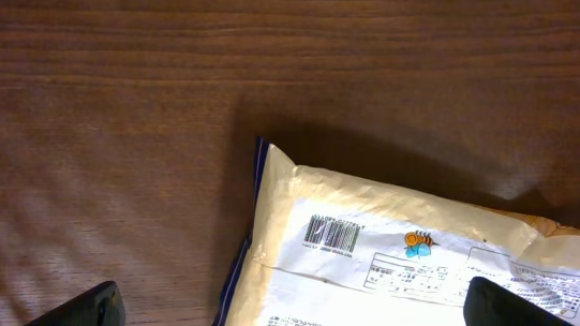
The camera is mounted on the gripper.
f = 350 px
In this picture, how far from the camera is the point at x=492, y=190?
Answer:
The estimated depth of the point at x=492, y=190 from the camera is 20.1 cm.
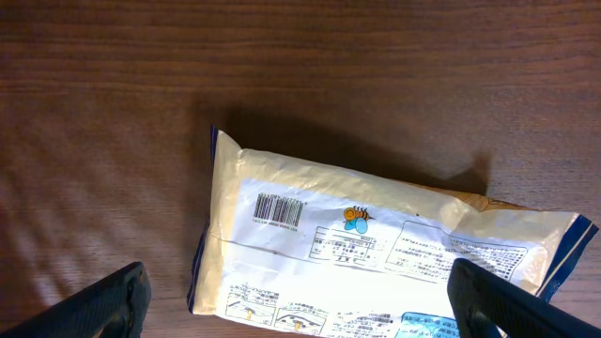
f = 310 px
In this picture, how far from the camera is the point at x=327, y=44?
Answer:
The estimated depth of the point at x=327, y=44 from the camera is 17.3 cm.
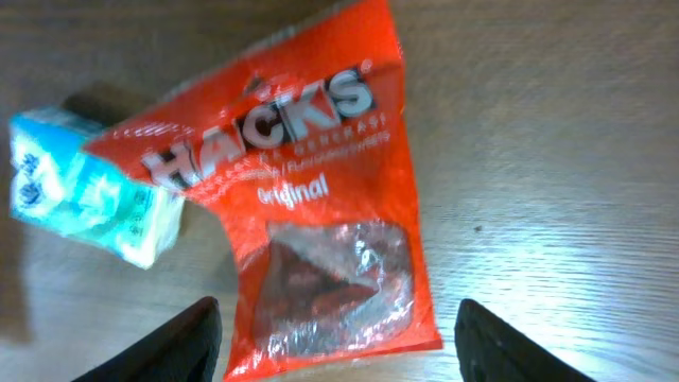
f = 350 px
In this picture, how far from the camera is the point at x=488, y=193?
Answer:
The estimated depth of the point at x=488, y=193 from the camera is 16.1 cm.
